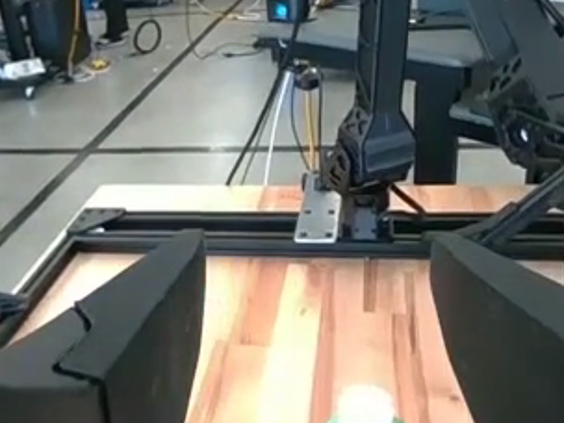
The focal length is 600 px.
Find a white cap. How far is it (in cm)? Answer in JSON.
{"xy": [364, 403], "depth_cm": 30.0}
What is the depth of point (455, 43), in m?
1.00
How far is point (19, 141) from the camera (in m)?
3.42
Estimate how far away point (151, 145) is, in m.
3.23
